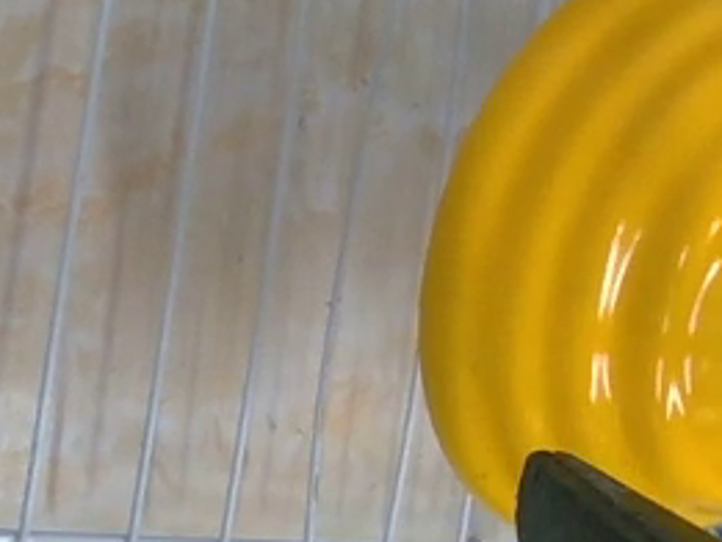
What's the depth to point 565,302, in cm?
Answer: 21.4 cm.
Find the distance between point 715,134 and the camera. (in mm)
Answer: 212 mm.
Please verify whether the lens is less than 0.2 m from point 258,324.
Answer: No.
